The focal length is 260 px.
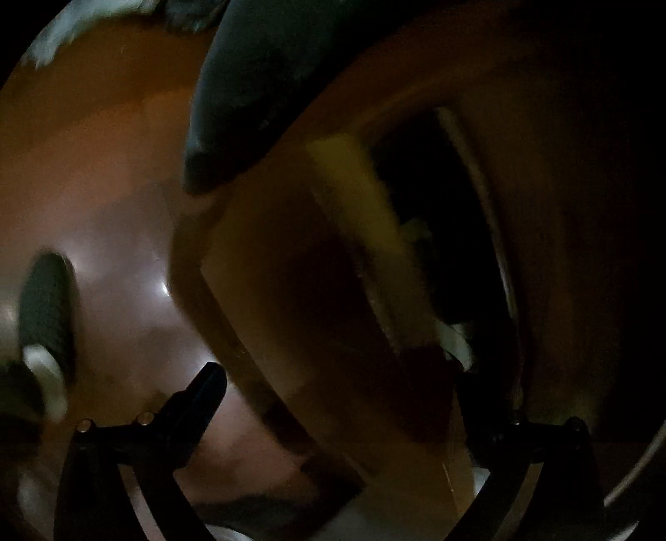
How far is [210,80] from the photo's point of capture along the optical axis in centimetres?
7.7

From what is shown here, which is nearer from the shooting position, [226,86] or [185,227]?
[226,86]

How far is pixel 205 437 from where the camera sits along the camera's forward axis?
0.330 m

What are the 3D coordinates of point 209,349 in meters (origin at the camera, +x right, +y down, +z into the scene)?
(-0.189, 0.100, 0.363)

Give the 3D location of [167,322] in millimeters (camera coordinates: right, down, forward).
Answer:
(-246, 55, 327)

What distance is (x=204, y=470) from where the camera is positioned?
314 millimetres

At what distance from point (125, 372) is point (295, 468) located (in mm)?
361

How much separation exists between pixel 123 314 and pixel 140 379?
0.100m

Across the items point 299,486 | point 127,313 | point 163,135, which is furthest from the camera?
point 299,486

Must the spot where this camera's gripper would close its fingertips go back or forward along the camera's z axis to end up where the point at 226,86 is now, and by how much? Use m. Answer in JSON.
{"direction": "back", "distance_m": 0.051}

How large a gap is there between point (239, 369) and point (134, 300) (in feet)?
0.665

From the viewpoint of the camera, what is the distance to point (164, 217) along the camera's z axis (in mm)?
337

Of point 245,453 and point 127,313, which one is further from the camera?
point 245,453

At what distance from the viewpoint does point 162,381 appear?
30.8 centimetres

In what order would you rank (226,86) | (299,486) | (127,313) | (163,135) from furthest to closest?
1. (299,486)
2. (163,135)
3. (127,313)
4. (226,86)

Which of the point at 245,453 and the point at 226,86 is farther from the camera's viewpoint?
the point at 245,453

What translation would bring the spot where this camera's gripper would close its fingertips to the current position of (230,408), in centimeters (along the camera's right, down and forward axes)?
(-16.4, 16.7, 23.6)

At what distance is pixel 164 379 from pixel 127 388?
0.218 ft

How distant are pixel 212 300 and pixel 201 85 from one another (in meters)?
0.341

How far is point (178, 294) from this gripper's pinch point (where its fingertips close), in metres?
0.315

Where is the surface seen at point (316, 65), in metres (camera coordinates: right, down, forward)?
(-0.005, -0.083, 0.070)

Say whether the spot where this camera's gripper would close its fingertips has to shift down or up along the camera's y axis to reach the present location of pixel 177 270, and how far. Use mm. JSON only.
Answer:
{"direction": "up", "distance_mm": 58}

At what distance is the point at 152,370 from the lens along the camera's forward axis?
302 millimetres

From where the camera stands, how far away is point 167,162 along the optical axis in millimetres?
339

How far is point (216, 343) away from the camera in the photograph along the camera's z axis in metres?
0.370

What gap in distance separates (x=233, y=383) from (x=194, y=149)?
1.160ft

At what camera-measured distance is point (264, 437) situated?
39.1cm
